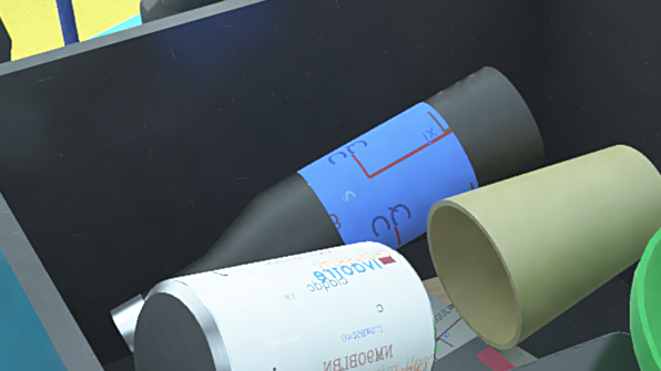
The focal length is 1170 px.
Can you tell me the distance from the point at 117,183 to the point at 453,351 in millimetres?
227

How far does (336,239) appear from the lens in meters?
0.57

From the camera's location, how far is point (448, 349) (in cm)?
56.8

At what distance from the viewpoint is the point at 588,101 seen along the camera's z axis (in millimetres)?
750

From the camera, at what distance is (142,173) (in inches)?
26.32

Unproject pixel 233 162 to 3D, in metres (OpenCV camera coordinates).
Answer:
(-0.058, -0.014, 0.698)

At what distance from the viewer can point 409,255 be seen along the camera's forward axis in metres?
0.81

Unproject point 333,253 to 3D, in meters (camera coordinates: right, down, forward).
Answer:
(0.001, 0.029, 0.498)

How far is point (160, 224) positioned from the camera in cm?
69.4

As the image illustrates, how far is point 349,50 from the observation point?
0.70 meters

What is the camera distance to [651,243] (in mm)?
488

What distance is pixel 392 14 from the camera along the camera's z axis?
0.70 metres

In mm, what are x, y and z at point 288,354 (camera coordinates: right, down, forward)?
(-16, 65, 448)
